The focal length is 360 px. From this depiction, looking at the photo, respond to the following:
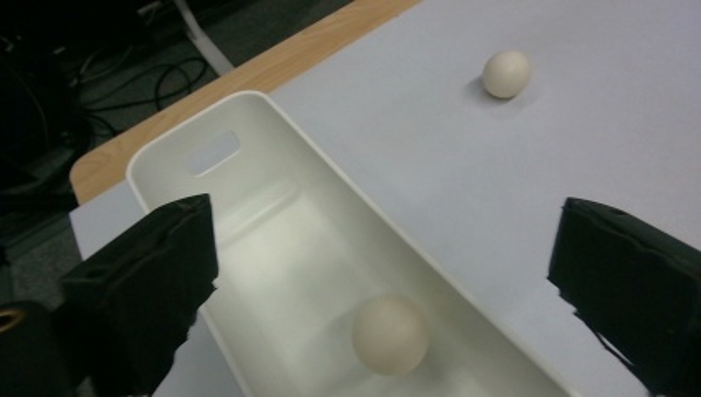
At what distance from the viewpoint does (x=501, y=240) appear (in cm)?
25.7

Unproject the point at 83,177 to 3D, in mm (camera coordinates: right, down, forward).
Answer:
(-290, -23, 387)

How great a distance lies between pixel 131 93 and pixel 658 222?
1771 millimetres

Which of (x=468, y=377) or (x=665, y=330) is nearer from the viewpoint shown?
(x=665, y=330)

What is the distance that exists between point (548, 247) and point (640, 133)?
0.445 ft

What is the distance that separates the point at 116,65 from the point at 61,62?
0.963 ft

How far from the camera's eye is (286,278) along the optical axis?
265mm

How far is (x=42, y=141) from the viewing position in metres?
1.382

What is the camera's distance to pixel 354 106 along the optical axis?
35.2 centimetres

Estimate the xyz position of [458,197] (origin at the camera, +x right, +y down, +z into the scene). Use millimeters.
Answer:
(85, -1, 282)

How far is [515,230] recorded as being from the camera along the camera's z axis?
10.23 inches

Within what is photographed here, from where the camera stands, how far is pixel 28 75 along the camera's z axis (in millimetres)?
1277

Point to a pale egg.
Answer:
(391, 336)

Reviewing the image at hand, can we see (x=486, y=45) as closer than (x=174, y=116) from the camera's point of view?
Yes

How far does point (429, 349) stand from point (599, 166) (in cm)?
19.6

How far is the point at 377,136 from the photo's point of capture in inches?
12.88

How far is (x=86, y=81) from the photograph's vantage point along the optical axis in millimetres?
1608

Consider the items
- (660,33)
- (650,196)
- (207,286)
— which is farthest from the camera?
(660,33)
